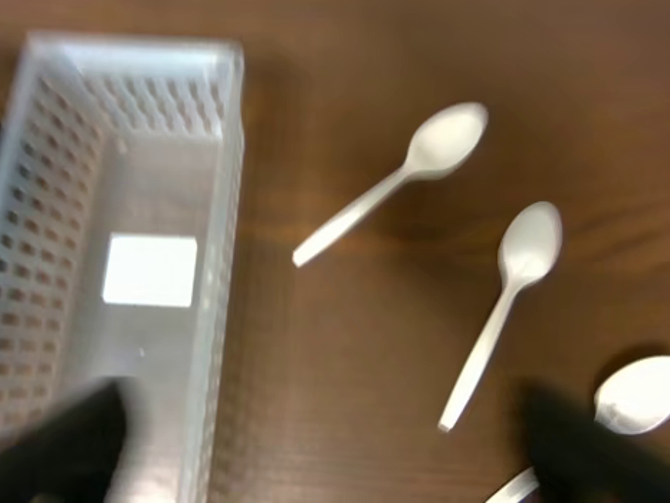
- Q: lateral offset of the white basket at (118, 155) from the end effector's fingertips. Answer in centimetres.
- left: 14.5 centimetres
- Find: distance between gripper tips and the white spoon at (641, 395). Answer in centimetres.
- 29.7 centimetres
